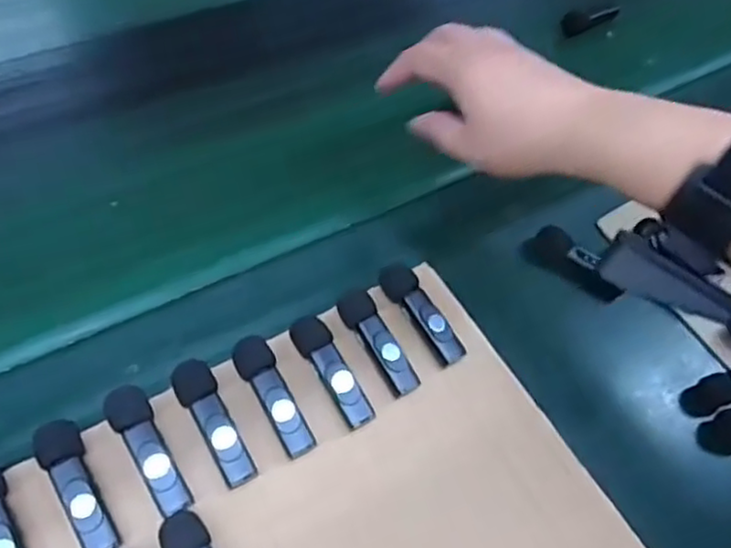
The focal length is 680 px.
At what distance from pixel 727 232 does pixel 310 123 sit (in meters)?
0.289

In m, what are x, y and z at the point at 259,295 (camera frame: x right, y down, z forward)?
(-0.064, 0.013, 0.410)

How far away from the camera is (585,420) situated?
464mm

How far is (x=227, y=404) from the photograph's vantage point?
33.5 cm

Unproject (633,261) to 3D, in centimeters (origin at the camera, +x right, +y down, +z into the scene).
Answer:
(13.9, -0.6, 35.0)

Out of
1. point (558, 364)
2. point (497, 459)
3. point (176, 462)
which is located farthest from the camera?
point (558, 364)

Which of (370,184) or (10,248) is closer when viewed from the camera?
(10,248)

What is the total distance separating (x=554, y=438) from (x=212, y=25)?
40.5 centimetres

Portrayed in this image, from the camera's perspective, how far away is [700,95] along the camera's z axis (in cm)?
56.9

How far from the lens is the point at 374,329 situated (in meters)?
0.363

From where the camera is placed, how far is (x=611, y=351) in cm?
44.9

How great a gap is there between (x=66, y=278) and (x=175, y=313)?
0.069 meters

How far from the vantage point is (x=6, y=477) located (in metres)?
0.305

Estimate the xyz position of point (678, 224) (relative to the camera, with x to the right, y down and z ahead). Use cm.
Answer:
(15.3, -2.4, 33.0)

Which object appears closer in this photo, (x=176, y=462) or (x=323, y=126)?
(x=176, y=462)

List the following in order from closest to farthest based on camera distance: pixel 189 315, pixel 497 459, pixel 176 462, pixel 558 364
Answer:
pixel 176 462 → pixel 497 459 → pixel 189 315 → pixel 558 364

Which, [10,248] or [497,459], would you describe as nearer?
[497,459]

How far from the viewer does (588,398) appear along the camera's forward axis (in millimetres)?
461

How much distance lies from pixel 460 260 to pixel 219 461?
218 mm

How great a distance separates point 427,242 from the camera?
1.500 feet

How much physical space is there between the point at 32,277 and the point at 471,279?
27.6 cm

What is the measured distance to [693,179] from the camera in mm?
312

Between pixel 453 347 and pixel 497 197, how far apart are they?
12.7cm
